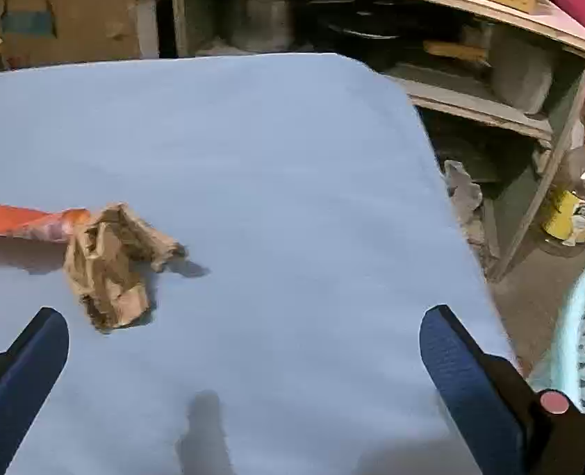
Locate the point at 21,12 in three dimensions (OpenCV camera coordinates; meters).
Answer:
(-0.495, -0.411, 0.597)

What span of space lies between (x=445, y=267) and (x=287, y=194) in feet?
0.361

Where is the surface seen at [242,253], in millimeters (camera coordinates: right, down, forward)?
(-27, 9, 238)

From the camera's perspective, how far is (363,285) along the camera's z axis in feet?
0.749

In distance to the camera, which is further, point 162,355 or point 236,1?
point 236,1

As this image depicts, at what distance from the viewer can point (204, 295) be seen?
21.6cm

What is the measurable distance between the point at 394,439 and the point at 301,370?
0.054 meters

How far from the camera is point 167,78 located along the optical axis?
0.377 meters

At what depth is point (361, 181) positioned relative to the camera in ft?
0.952

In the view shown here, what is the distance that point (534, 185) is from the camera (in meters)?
0.737

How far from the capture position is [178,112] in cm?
33.6

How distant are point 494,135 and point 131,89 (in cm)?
89.1

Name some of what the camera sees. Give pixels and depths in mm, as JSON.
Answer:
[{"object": "brown wad", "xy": [111, 268], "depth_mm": 189}, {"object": "bottle", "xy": [580, 202], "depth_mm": 851}]

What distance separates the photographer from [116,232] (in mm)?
197

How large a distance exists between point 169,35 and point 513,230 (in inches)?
31.32

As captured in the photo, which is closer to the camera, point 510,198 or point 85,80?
point 85,80

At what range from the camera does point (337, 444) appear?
0.546ft

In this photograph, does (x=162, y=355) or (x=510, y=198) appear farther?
(x=510, y=198)
